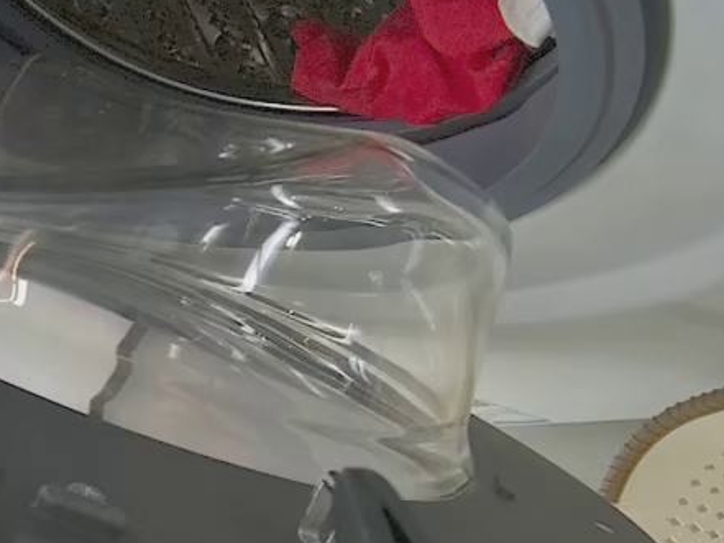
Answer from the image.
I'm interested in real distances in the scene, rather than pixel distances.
| the point at (503, 396) / the point at (700, 337) distance | 7.4 inches. |
| estimated depth of the point at (242, 87) | 18.3 inches. |
| d(the point at (621, 222), the point at (567, 301)) | 3.7 inches. |
| the point at (567, 301) z-depth | 17.7 inches. |
